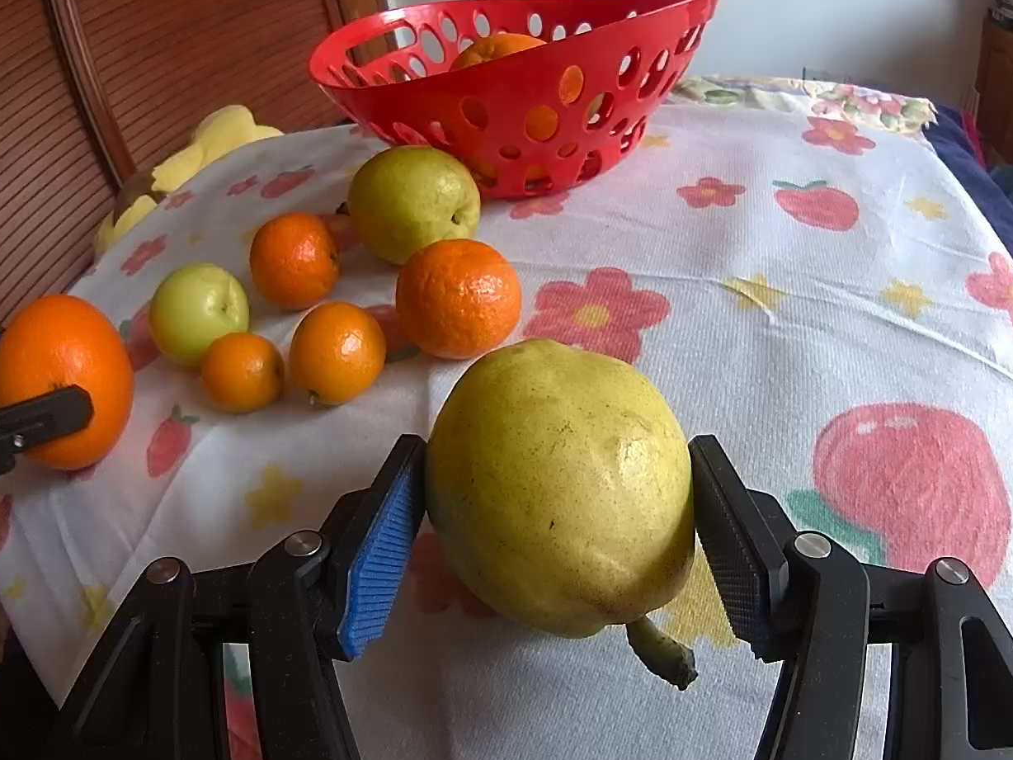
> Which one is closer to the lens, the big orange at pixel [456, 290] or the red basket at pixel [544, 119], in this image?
The big orange.
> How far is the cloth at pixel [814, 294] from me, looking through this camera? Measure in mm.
Approx. 190 millimeters.
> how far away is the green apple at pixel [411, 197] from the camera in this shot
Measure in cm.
Approx. 20.3 centimeters.
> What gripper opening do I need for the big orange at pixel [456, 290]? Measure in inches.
Approx. 1.7 inches.
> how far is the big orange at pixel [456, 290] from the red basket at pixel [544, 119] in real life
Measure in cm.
Approx. 9.3 centimeters.
